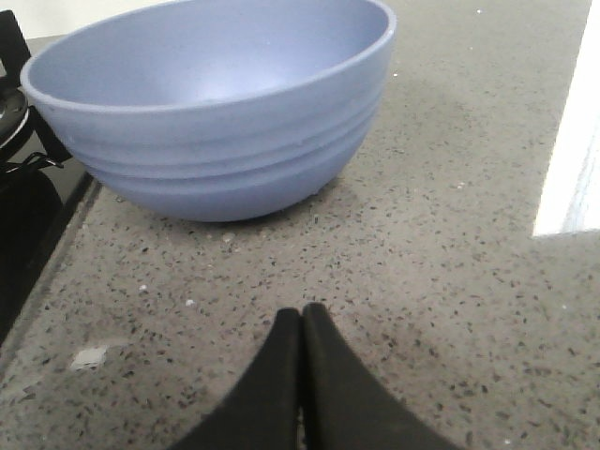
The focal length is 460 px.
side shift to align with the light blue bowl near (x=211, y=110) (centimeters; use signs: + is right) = -2.7
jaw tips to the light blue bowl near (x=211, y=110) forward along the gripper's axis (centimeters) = 3.7
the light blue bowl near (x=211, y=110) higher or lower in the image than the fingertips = higher
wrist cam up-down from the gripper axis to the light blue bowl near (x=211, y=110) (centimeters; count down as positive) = -5.3
